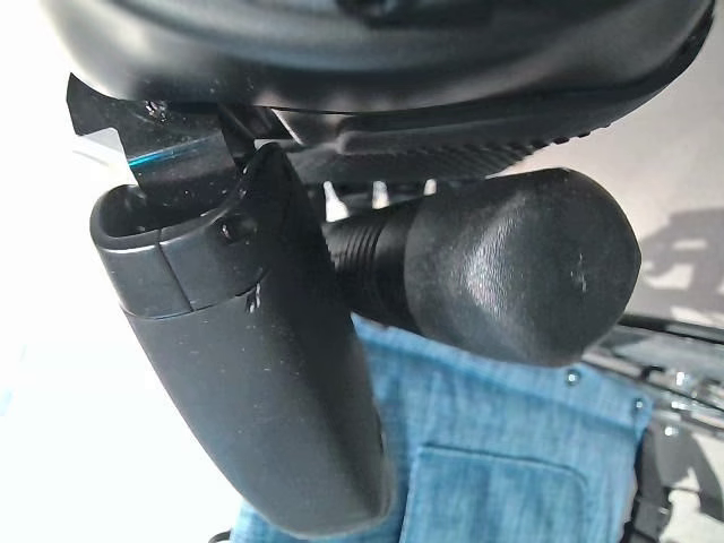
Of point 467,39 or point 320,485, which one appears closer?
point 467,39

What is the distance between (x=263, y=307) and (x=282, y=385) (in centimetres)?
1.8

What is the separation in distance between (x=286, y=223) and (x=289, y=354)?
25mm

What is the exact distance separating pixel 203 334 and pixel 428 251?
0.047 meters

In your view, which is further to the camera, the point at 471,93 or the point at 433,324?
the point at 433,324

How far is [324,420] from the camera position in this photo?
75 millimetres

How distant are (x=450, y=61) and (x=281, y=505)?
0.098m

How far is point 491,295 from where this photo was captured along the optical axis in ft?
0.205

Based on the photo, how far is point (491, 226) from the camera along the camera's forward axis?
0.062m

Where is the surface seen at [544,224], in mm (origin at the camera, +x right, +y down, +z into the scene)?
(33, -10, 61)

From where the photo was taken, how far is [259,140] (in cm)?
6.2

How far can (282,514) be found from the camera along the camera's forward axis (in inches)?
3.36

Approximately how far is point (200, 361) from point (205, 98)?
0.044 m

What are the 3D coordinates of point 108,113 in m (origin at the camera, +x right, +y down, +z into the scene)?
(-0.040, -0.027, 0.054)

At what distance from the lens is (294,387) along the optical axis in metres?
0.069

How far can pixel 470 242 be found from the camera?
6.4cm

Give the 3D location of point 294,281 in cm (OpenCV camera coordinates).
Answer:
(-1.3, 0.0, 6.5)

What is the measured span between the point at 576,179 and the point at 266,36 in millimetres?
56

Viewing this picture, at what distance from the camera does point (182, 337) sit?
6.1 centimetres

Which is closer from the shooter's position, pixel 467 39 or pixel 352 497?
pixel 467 39

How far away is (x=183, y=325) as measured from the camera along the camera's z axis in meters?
0.060
